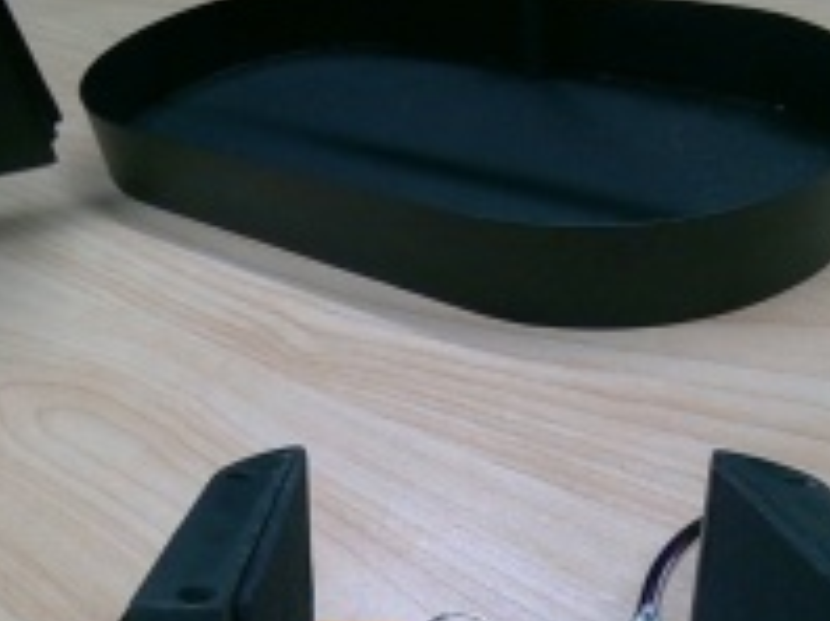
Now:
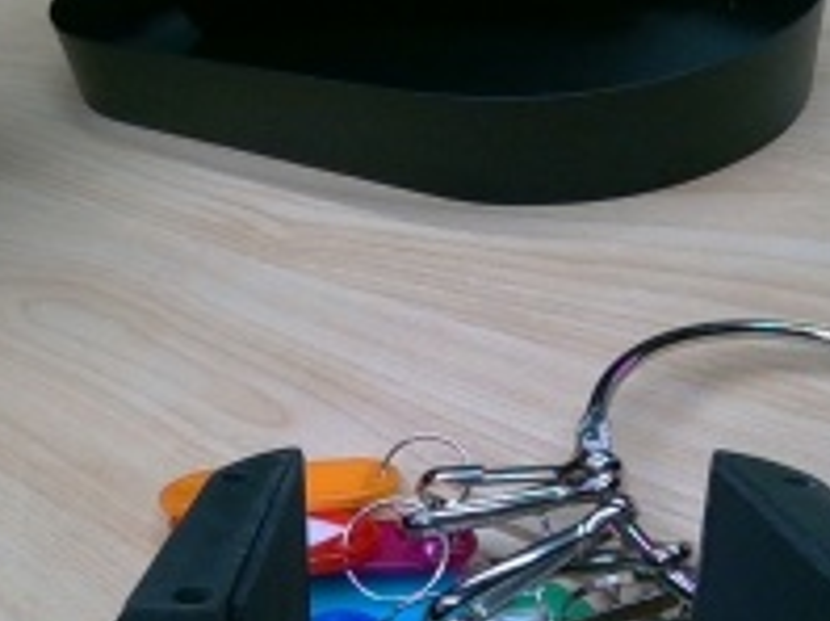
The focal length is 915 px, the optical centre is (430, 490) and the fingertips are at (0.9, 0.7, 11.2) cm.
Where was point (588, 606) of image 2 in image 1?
out of view
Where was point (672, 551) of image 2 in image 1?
out of view
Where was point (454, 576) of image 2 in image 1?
out of view
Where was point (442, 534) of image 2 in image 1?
out of view
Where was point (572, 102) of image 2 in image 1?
[617, 233]
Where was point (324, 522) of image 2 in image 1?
out of view
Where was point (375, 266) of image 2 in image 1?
[406, 391]
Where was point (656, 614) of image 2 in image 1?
out of view
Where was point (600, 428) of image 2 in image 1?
out of view
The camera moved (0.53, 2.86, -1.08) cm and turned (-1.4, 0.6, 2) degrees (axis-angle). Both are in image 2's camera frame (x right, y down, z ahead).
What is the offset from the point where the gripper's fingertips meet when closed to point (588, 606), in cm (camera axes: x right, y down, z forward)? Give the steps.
Same point in image 1: out of view, so can't triangulate
Depth by eye ≈ 14.5 cm
Right of the camera = (x - centre x) · depth / focal length = (588 - 430) · 14.5 / 915 = 2.5 cm
Down from the camera = (y - centre y) · depth / focal length = (606 - 490) · 14.5 / 915 = 1.8 cm
From the fingertips = (right, down, depth) - fingertips = (2.5, 1.8, 14.5) - (0.9, 0.7, 11.2) = (1.6, 1.1, 3.3) cm
Between the fingers? no
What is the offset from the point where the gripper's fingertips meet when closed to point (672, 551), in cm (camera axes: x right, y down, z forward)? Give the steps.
Same point in image 1: out of view, so can't triangulate
Depth by eye ≈ 13.5 cm
Right of the camera = (x - centre x) · depth / focal length = (672 - 430) · 13.5 / 915 = 3.6 cm
Down from the camera = (y - centre y) · depth / focal length = (551 - 490) · 13.5 / 915 = 0.9 cm
From the fingertips = (right, down, depth) - fingertips = (3.6, 0.9, 13.5) - (0.9, 0.7, 11.2) = (2.7, 0.2, 2.3) cm
Between the fingers? no
